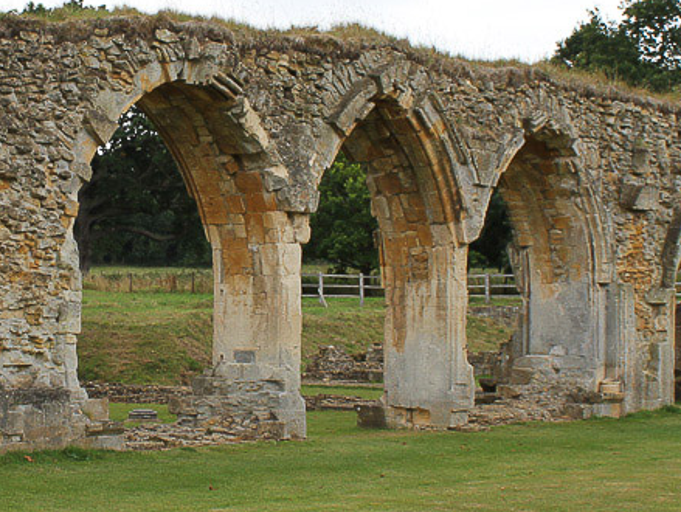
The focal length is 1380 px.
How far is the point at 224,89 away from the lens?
14.9 m

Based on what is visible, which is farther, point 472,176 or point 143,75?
point 472,176

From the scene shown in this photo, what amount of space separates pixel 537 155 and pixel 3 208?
8472mm

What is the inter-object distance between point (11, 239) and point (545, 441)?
640 cm

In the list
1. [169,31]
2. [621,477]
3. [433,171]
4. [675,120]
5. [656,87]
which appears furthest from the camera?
[656,87]

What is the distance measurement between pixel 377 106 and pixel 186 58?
315 centimetres

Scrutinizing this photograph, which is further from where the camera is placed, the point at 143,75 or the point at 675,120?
the point at 675,120

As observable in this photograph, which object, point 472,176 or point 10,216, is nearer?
point 10,216

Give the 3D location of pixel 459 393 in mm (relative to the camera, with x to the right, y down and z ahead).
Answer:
(1491, 1714, 17336)

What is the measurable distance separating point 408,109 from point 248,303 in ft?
10.3

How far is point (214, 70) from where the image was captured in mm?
14777

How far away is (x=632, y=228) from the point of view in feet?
65.2

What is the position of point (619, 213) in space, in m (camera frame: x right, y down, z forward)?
(3.98, -0.61, 19.74)

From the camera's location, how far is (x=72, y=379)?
44.9ft

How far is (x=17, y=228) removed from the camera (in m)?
13.4

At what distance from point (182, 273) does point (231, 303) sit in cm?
2411

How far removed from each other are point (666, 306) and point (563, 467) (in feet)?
25.8

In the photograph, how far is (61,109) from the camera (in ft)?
44.9

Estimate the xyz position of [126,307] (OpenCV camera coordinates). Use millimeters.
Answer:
(-4613, 1116, 29533)

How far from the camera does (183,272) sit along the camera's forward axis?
41304 mm

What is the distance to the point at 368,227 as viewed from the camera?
1797 inches

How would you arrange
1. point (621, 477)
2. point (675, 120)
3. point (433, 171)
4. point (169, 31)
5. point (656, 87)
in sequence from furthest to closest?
point (656, 87) > point (675, 120) > point (433, 171) > point (169, 31) > point (621, 477)

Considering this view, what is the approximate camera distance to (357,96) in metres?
16.2
